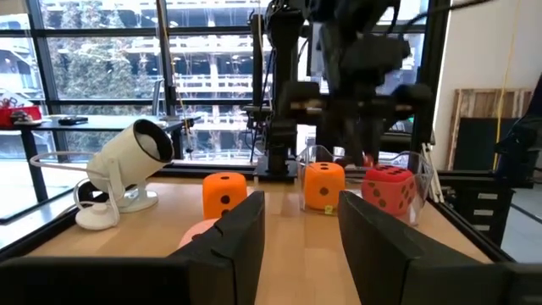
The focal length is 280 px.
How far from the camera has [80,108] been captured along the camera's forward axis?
325.8 centimetres

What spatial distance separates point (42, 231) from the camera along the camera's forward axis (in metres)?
0.461

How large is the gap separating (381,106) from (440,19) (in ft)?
1.395

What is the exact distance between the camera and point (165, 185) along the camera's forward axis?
2.344 ft

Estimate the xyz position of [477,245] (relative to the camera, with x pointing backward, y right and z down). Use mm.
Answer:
(-475, 358, 157)

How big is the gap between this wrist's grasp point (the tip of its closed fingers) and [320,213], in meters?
0.476

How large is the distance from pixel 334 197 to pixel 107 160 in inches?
18.15

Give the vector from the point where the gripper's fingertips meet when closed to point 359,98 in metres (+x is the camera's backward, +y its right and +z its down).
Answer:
(-0.227, 0.096, -0.089)

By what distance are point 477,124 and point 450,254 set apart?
331.7 centimetres

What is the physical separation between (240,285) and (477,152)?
11.106 feet

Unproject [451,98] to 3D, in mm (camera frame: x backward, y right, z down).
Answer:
(-2696, 1773, -568)

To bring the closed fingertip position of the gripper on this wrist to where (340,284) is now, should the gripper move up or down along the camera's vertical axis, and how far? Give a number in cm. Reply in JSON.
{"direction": "down", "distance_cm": 15.3}

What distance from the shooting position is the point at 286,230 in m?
0.500

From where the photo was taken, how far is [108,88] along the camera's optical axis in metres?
3.187

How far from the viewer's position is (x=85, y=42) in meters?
3.092

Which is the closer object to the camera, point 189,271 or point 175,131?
point 189,271

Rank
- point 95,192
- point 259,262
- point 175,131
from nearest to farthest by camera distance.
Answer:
point 259,262 < point 95,192 < point 175,131

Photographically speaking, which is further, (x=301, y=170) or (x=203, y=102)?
(x=203, y=102)

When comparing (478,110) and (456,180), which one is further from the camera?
(478,110)

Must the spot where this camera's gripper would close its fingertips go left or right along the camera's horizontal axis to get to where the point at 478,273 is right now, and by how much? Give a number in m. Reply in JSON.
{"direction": "right", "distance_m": 0.021}

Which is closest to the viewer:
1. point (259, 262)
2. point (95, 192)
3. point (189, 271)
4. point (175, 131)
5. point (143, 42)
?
point (189, 271)

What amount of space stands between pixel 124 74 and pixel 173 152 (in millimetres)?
3086

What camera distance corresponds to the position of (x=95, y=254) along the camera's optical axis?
1.391 ft

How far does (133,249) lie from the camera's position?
17.16 inches

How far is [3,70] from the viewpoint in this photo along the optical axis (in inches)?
124.65

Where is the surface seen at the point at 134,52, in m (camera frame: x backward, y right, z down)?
(-3.079, -1.577, -1.175)

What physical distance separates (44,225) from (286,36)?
610 millimetres
